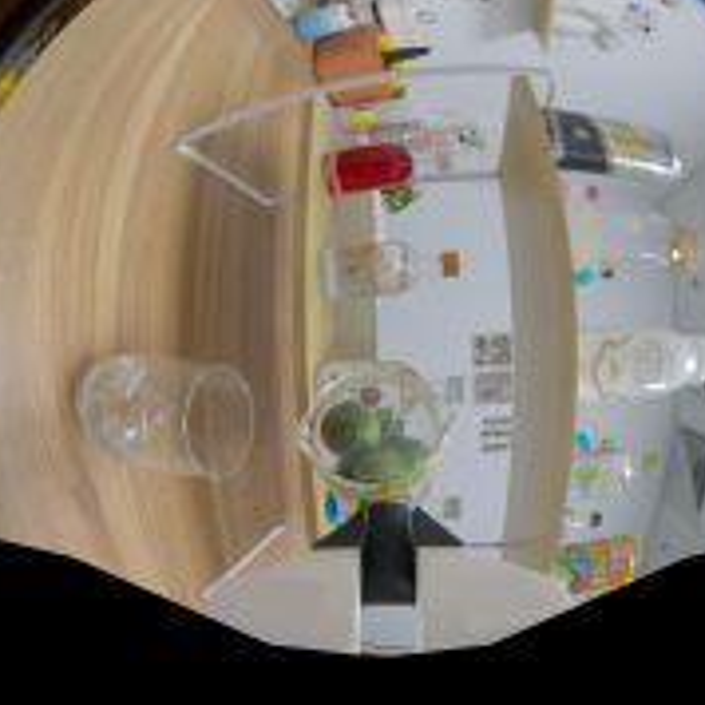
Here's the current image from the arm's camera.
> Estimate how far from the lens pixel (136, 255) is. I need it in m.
The distance from the camera to pixel (136, 255) is 0.249 meters.
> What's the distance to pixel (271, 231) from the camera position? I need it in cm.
Pixel (271, 231) appears at a camera distance of 47.5 centimeters.
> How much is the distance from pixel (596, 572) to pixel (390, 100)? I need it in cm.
Pixel (390, 100) lies at a distance from pixel (596, 572) of about 87.5 centimeters.
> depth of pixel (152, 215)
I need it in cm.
The camera sees pixel (152, 215) at a depth of 26.1 centimeters.
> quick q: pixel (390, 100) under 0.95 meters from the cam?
Yes.
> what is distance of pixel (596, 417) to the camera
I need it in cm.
The z-distance from the camera to pixel (596, 417) is 170.4 centimeters.
